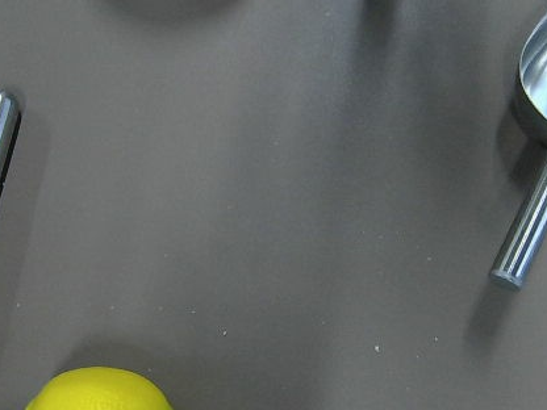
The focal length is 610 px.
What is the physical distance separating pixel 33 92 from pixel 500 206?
13.10 inches

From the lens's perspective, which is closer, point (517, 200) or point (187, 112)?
point (517, 200)

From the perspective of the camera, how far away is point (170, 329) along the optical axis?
1.298 ft

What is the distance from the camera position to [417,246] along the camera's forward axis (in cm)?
39.4

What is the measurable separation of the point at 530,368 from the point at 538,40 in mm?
202

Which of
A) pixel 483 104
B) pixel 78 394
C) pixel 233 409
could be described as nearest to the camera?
pixel 78 394

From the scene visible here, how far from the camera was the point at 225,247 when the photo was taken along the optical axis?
15.87 inches

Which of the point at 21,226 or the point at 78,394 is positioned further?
the point at 21,226

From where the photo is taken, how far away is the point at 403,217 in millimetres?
398

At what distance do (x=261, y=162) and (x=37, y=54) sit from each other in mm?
186

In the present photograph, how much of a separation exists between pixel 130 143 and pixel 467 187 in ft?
0.75

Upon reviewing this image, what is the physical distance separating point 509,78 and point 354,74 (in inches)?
4.07

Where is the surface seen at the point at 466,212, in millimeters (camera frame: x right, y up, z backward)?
(124, -5, -396)

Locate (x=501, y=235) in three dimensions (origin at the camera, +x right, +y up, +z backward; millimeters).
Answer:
(145, -20, -391)

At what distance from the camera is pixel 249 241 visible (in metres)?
0.40

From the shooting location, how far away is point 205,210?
0.41 meters

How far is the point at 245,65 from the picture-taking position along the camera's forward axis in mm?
427

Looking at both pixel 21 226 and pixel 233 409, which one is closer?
pixel 233 409

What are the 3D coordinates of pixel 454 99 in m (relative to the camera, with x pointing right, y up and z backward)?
(0.122, 0.071, -0.411)

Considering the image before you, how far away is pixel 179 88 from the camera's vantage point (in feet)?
1.40

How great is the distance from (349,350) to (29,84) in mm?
292

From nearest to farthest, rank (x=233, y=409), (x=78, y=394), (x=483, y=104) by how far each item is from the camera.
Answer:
(x=78, y=394) < (x=233, y=409) < (x=483, y=104)

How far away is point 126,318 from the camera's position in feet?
1.31
